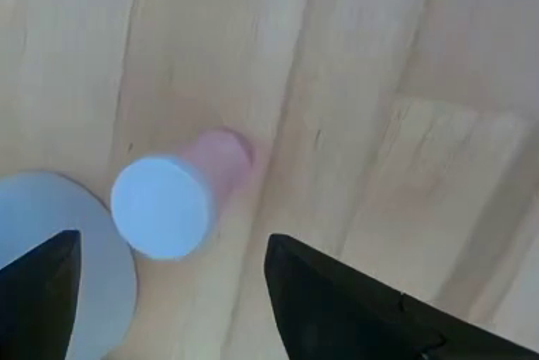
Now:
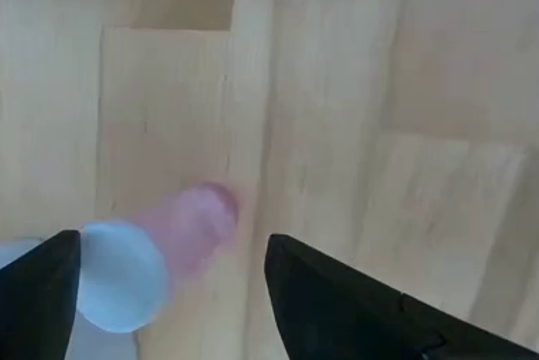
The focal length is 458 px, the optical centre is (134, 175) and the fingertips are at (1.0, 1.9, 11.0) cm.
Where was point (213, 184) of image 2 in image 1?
[233, 130]
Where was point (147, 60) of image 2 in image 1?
[180, 5]
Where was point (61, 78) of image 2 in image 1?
[90, 15]
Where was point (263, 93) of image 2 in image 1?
[290, 48]
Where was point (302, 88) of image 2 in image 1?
[329, 45]
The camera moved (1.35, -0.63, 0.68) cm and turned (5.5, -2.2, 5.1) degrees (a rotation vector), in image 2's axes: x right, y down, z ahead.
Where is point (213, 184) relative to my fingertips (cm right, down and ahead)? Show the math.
Same point in image 1: (233, 130)
Lens distortion: small
With the camera's turn undone = (233, 130) rotated by (-5.5, 2.2, -5.1) degrees = (248, 164)
Shift in x = 248 − 213 = 35 px
Pixels from centre = 248 − 134 = 114 px
Depth = (focal length × move right − pixels from centre × move ahead) / shift = (458 × 1.35 − 114 × 0.68) / 35 = (618.3 − 77.52) / 35 = 540.78 / 35 = 15.5 cm
Right of the camera = (x − centre x) × depth / focal length = (213 − 134) × 15.5 / 458 = 2.7 cm
Down from the camera = (y − centre y) × depth / focal length = (184 − 175) × 15.5 / 458 = 0.3 cm
From the fingertips = (right, down, depth) − fingertips = (2.7, 0.3, 15.5) − (1.0, 1.9, 11.0) = (1.7, -1.6, 4.5) cm
If I closed now, would that point be between the fingertips? no
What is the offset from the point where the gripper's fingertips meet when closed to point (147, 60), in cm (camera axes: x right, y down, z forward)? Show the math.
Same point in image 1: (180, 5)
Lens distortion: small
With the camera's turn undone = (180, 5) rotated by (-5.5, 2.2, -5.1) degrees = (183, 49)
Shift in x = 183 − 147 = 36 px
Pixels from centre = 183 − 134 = 49 px
Depth = (focal length × move right − pixels from centre × move ahead) / shift = (458 × 1.35 − 49 × 0.68) / 36 = (618.3 − 33.32) / 36 = 584.98 / 36 = 16.2 cm
Right of the camera = (x − centre x) × depth / focal length = (147 − 134) × 16.2 / 458 = 0.5 cm
Down from the camera = (y − centre y) × depth / focal length = (60 − 175) × 16.2 / 458 = -4.1 cm
From the fingertips = (right, down, depth) − fingertips = (0.5, -4.1, 16.2) − (1.0, 1.9, 11.0) = (-0.5, -6.0, 5.2) cm
If I closed now, would that point be between the fingertips? no
